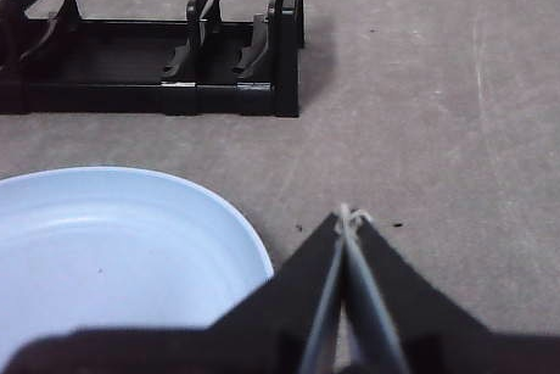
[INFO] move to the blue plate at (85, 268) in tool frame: left: 12.7 cm, down: 9.0 cm, forward: 11.6 cm
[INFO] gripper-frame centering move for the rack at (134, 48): left: 17.1 cm, down: 3.3 cm
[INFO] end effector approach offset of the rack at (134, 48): 32.4 cm
